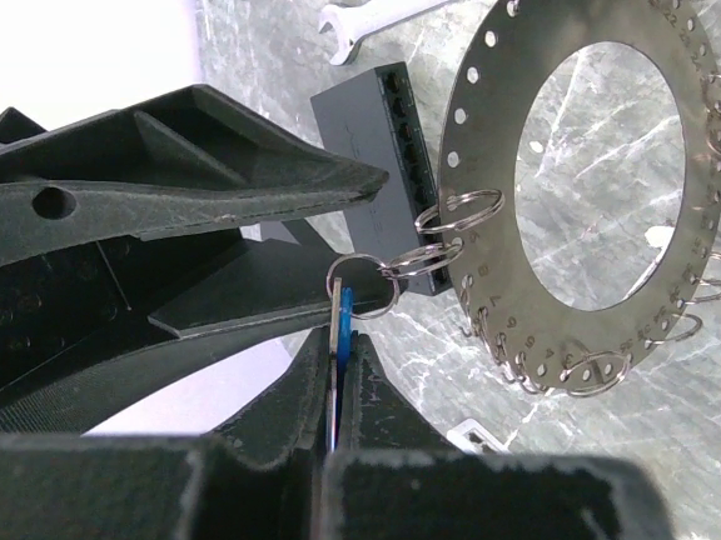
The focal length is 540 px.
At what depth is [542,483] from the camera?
1.27 inches

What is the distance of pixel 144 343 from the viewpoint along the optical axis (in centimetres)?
15.6

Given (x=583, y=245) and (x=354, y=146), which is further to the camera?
(x=354, y=146)

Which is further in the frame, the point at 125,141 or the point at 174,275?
the point at 174,275

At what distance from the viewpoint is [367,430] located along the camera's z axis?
0.251 ft

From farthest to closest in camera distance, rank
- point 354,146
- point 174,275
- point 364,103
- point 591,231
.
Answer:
point 354,146
point 364,103
point 591,231
point 174,275

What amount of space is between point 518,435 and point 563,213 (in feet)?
0.615

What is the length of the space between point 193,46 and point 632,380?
0.659m

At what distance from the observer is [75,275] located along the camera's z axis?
16.0 cm

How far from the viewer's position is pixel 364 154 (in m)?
0.392

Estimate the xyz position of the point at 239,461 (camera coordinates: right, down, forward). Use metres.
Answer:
(-0.009, 0.014, 0.040)

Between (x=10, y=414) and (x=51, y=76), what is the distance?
665 mm

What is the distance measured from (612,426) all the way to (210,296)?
0.838ft

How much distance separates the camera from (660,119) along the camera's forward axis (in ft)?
0.741

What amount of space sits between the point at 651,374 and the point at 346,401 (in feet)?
0.798

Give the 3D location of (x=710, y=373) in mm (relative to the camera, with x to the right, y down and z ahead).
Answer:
(163, 48, 247)

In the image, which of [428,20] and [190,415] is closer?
[428,20]

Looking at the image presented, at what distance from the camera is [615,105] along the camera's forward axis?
0.241 m

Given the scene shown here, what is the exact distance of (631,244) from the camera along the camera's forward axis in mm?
259

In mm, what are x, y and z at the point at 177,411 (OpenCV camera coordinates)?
(-257, 200, 761)

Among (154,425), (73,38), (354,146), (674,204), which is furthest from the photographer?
(154,425)

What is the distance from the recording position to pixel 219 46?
0.633 m

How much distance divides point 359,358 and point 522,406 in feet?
0.988
